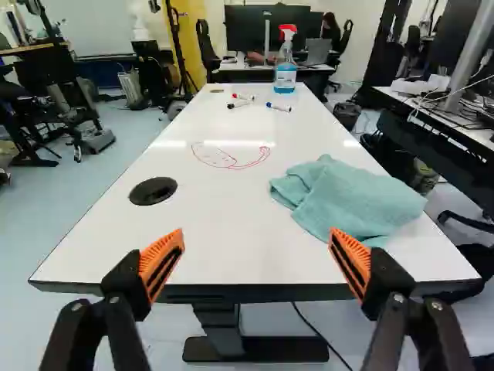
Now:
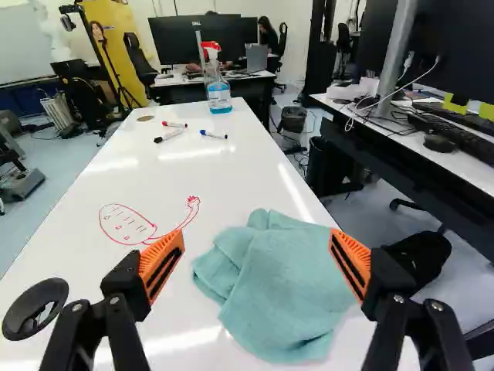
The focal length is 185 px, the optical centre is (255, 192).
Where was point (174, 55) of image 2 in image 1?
[242, 42]
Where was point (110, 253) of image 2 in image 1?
[203, 170]
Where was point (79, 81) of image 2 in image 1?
[152, 60]
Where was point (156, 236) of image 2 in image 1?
[237, 165]
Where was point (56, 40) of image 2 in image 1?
[139, 21]
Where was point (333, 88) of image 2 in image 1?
[399, 82]
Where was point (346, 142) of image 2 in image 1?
[405, 136]
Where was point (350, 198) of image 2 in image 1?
hidden
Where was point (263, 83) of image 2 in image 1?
[320, 76]
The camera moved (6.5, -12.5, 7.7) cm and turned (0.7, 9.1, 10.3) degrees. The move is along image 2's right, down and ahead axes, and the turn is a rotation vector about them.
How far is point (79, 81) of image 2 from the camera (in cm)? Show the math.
Same point in image 1: (152, 60)
Lens distortion: too large to triangulate
Estimated depth ~ 252.2 cm
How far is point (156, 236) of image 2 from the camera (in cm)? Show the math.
Same point in image 1: (237, 165)
Lens distortion: small
Corrected for the turn = (237, 165) rotated by (-0.7, -9.1, -10.3) degrees = (202, 173)
Disparity in y = 173 - 236 = -63 px
Pixels from centre = 173 - 192 = -19 px
Depth = (focal length * move down - pixels from centre * move ahead) / disparity = (185 * (-12.5) - (-19) * 7.7) / (-63) = (-2312.5 - (-146.3)) / (-63) = -2166.2 / (-63) = 34.4 cm
